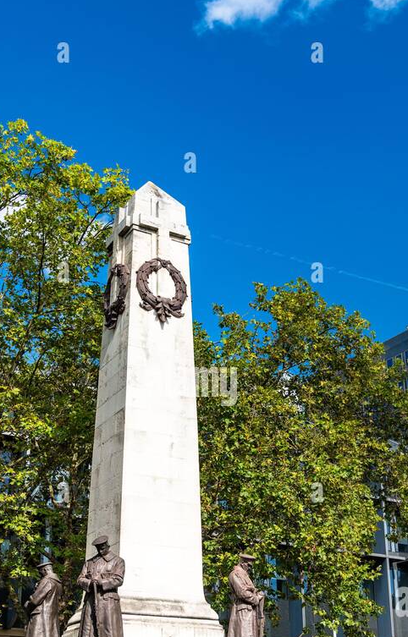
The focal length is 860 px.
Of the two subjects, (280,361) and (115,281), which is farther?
(280,361)

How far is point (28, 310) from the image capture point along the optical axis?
2660cm

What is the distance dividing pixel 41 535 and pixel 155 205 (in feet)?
42.4

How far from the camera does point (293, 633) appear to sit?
142 ft

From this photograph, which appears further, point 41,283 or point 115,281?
point 41,283

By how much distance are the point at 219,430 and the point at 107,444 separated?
402 inches

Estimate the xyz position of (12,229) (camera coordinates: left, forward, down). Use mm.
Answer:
(5766, 26307, -2640)

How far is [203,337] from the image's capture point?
1161 inches

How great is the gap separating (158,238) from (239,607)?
7.72 m

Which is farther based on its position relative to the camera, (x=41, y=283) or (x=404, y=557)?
(x=404, y=557)

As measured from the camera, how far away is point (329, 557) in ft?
82.6

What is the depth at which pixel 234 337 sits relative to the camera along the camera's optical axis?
3212cm

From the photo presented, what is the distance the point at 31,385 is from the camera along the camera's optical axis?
2589 cm

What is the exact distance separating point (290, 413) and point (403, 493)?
7.14 m

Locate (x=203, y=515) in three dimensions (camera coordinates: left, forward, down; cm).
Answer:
(1, 2442, 568)

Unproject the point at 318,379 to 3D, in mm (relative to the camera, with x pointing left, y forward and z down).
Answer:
(-4767, 35811, 2541)

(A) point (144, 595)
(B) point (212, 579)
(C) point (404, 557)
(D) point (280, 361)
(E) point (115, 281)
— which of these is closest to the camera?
(A) point (144, 595)

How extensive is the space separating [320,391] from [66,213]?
1356 cm

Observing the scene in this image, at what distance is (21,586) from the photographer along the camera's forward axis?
2848cm

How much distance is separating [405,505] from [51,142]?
19.3 meters

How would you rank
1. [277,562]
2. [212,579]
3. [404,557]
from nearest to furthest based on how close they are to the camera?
[212,579] → [277,562] → [404,557]

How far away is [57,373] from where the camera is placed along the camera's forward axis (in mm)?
26395

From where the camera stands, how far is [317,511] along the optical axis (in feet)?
87.6
